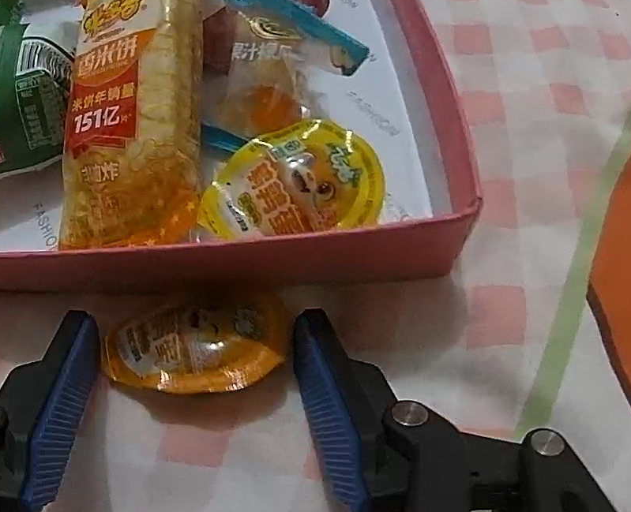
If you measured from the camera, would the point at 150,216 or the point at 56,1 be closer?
The point at 150,216
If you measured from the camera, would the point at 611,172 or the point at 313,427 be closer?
The point at 313,427
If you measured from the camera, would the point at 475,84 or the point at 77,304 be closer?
The point at 77,304
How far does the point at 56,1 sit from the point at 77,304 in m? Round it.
0.17 metres
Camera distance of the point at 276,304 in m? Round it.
0.12 metres
